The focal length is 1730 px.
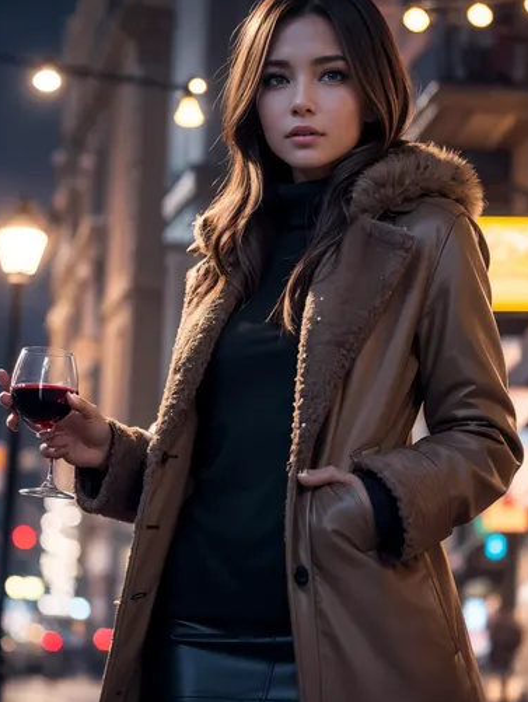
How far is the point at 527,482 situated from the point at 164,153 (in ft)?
96.6

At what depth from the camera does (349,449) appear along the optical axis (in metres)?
3.07

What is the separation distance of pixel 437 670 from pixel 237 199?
1.08 m

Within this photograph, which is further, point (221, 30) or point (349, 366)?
point (221, 30)

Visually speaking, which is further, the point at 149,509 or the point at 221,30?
the point at 221,30

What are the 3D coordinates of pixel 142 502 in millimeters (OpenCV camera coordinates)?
(-227, 282, 3224)

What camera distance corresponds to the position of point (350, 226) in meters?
3.25

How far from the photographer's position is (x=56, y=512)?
7856 cm

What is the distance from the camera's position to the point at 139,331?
5574 cm

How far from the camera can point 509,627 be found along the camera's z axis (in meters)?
27.3

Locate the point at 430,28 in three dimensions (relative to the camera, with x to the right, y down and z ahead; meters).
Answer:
(2.63, -5.09, 27.37)

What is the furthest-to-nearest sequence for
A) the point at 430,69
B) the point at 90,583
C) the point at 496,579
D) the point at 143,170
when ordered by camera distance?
the point at 90,583
the point at 143,170
the point at 496,579
the point at 430,69

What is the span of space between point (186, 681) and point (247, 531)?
292 mm

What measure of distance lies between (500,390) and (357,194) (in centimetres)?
46

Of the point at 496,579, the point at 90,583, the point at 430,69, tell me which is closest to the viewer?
the point at 430,69

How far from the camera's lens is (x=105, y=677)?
316cm

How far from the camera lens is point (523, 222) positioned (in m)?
18.7

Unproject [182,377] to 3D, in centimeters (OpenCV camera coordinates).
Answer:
(-15, 5, 330)

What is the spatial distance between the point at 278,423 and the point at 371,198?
46 centimetres

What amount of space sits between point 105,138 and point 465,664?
6793 centimetres

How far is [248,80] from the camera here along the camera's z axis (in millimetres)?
3430

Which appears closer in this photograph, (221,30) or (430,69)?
(430,69)

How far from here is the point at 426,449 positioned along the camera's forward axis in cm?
303
